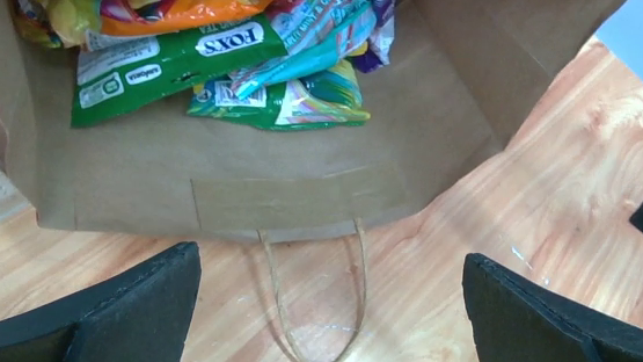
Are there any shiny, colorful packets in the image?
Yes, there are several.
fingertips—the loop handle at 312,313 distance, in cm? Roughly is fine.
17 cm.
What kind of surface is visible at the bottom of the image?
A light wood-grain surface
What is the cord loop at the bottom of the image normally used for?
Carrying the bag
